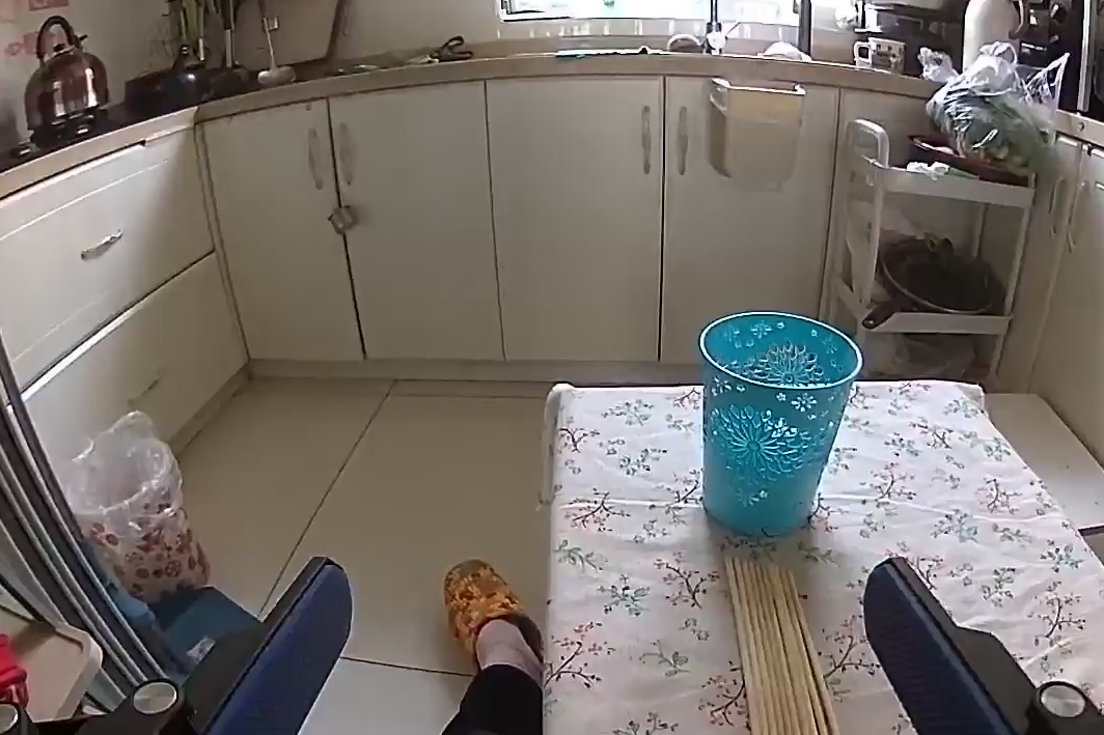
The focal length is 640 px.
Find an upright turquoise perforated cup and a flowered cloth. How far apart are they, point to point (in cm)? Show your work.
Upright turquoise perforated cup: pixel (776, 436), depth ≈ 47.1 cm
Flowered cloth: pixel (939, 498), depth ≈ 56.6 cm
Difference in the image plane ≈ 21.6 cm
Depth difference = 56.6 - 47.1 = 9.5 cm
Total distance = sqrt(difference in the image plane^2 + depth difference^2) = sqrt(21.6^2 + 9.5^2) = 23.6 cm
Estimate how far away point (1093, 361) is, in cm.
87.9
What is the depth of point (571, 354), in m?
1.544
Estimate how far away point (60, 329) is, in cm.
88.5
